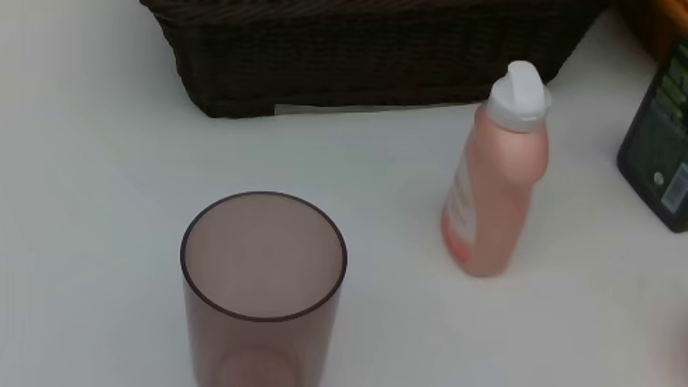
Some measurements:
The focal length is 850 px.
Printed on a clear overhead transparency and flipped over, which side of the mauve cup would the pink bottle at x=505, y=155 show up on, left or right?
left

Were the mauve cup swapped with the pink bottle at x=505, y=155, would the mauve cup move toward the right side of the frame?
yes

